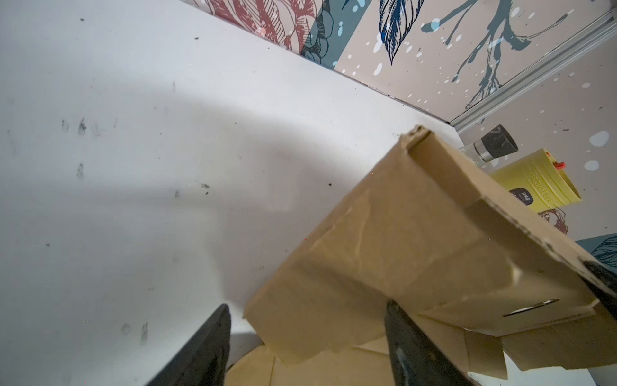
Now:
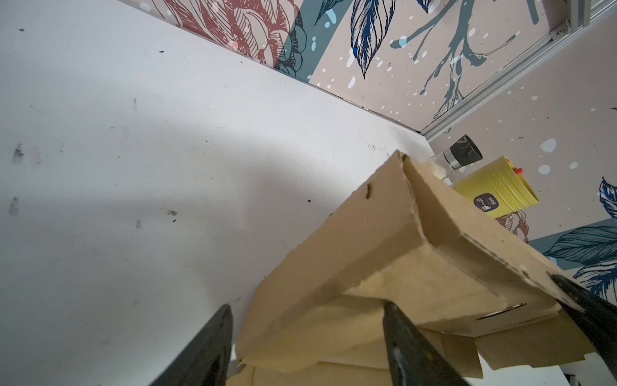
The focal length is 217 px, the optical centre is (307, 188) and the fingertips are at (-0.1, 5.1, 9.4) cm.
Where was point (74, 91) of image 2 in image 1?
[124, 74]
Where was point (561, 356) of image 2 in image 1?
[598, 357]
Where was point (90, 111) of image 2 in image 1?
[136, 92]
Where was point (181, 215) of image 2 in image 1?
[212, 190]
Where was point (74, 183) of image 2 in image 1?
[125, 155]
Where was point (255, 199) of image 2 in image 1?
[278, 180]
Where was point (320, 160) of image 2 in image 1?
[342, 146]
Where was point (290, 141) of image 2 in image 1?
[313, 126]
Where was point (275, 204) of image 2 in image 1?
[296, 186]
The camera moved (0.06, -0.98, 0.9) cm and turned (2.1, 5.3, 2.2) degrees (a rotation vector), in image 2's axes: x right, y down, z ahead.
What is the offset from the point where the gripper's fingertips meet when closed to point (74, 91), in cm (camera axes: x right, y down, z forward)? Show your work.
Match in image 1: (124, 74)
Lens distortion: small
With the camera's turn undone = (124, 74) rotated by (-2.1, -5.3, -2.2) degrees = (86, 82)
Parallax in x = 86 - 74 = 12 px
Pixels from centre = 86 - 307 = -221 px
Depth = (focal length * move right - pixels from centre * move ahead) / parallax = (217 * 0.06 - (-221) * 0.9) / 12 = (13.02 - (-198.9)) / 12 = 211.92 / 12 = 17.7 cm
Right of the camera: about -19.0 cm
Down from the camera: about -7.4 cm
Offset = (right, down, depth) - fingertips = (-19.0, -7.4, 17.7) - (-0.1, 5.1, 9.4) = (-18.9, -12.5, 8.3) cm
Between the fingers? no
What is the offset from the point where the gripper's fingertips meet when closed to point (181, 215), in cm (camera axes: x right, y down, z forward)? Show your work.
Match in image 1: (212, 190)
Lens distortion: small, but non-square pixels can throw off triangulation
Depth: about 18.8 cm
Right of the camera = (x - centre x) * depth / focal length = (181 - 307) * 18.8 / 217 = -10.9 cm
Down from the camera = (y - centre y) * depth / focal length = (215 - 188) * 18.8 / 217 = 2.3 cm
Offset = (right, down, depth) - fingertips = (-10.9, 2.3, 18.8) - (-0.1, 5.1, 9.4) = (-10.8, -2.8, 9.4) cm
Between the fingers? no
